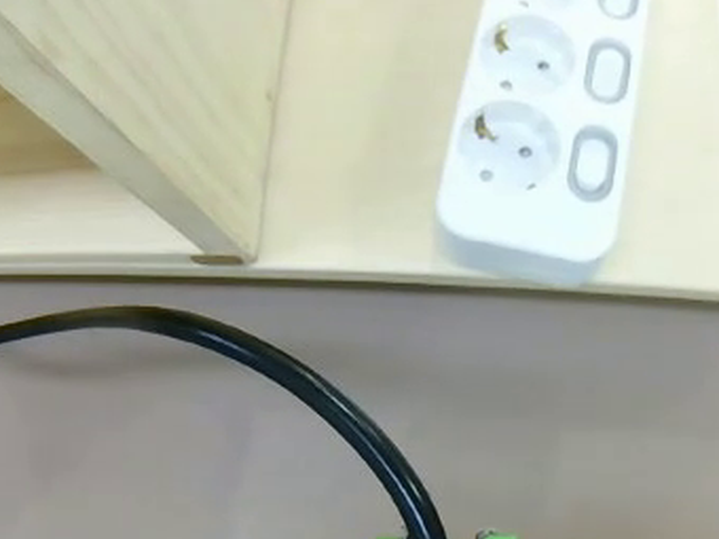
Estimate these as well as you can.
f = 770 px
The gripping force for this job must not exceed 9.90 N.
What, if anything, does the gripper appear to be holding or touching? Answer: Apparently a black cable
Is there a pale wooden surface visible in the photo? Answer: Yes, there is.
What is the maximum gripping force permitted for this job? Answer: The maximum permitted gripping force is 9.90 N.
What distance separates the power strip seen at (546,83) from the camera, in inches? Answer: From the viewpoint of this photo, the power strip seen at (546,83) is 11.5 inches away.
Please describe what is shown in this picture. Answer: A white power strip with sockets and switches rests on a pale wooden surface beside a wooden panel, while a black cable curves across a greyish area below.
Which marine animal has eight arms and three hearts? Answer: The octopus
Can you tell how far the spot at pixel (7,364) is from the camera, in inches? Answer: The range from the camera to the spot at pixel (7,364) is 15.5 inches.
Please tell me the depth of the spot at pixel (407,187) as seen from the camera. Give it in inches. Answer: Measured from the camera, the spot at pixel (407,187) is 13.0 inches away.
